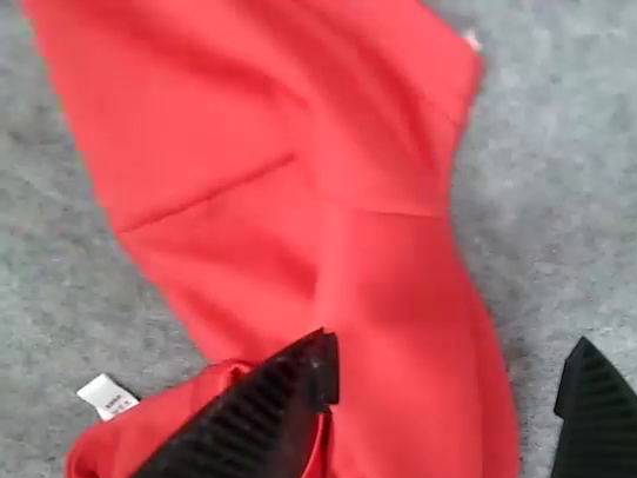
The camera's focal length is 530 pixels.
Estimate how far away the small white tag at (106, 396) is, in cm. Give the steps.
Actual span ≈ 1.6 cm
Opposite edges: (91, 382), (122, 411)
Span in the image = √((122 − 91)² + (411 − 382)²) = 42 px
Distance from the camera = focal length × actual span ÷ span in the image = 530 × 1.6 ÷ 42 = 20.2 cm
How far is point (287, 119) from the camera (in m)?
0.14
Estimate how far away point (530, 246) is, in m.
0.16
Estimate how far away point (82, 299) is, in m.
0.18
